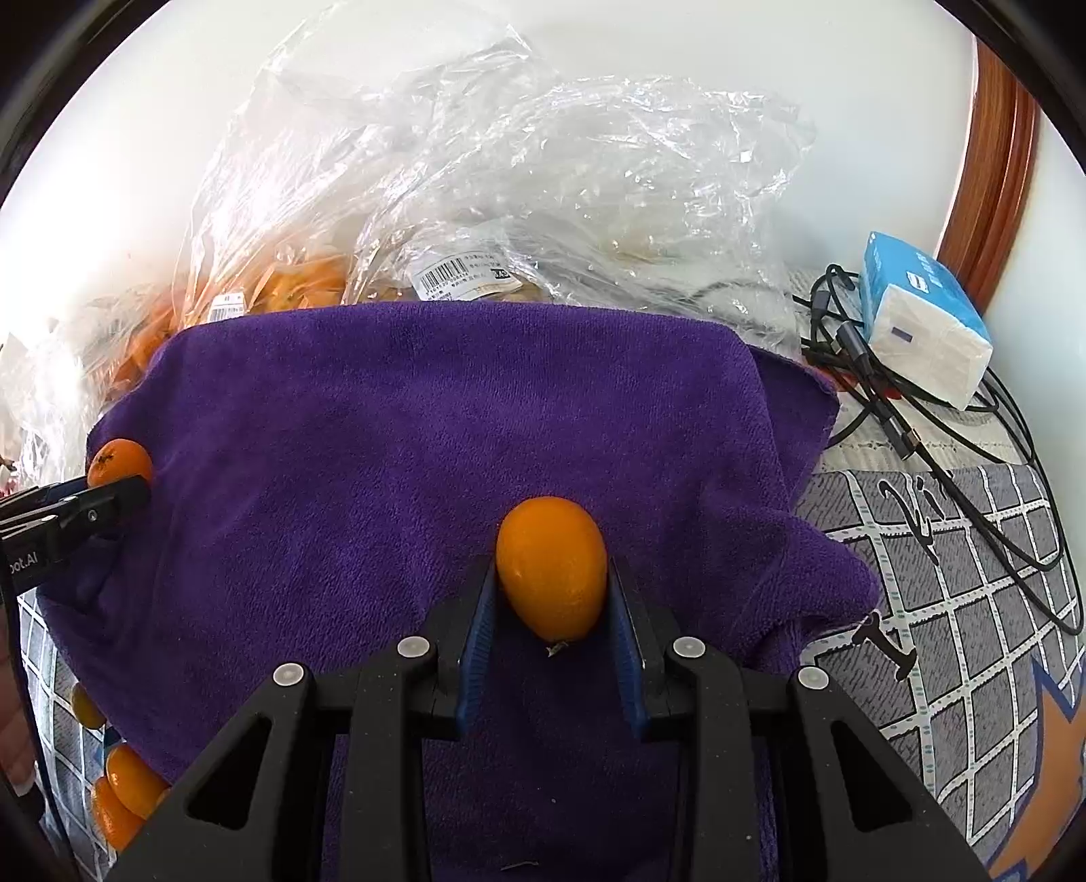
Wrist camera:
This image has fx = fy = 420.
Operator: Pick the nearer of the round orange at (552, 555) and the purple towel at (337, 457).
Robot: The round orange
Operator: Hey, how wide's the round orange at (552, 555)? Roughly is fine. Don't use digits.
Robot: Twenty-nine millimetres
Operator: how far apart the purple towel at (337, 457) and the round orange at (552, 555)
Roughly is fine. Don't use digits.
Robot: One hundred nine millimetres
